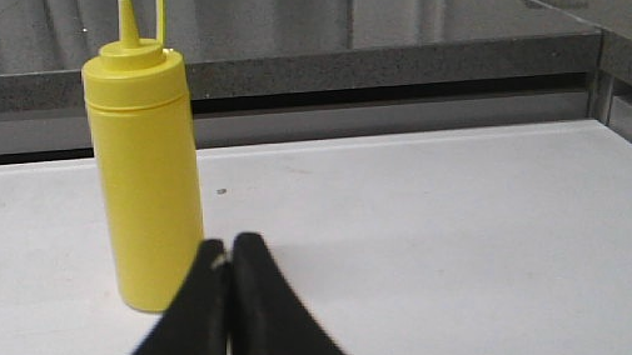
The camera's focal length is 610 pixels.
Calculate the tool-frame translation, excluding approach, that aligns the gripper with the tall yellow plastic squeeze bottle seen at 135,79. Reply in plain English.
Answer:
Go 53 mm left and 27 mm down.
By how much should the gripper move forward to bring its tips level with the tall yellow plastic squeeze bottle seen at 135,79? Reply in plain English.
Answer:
Approx. 220 mm.
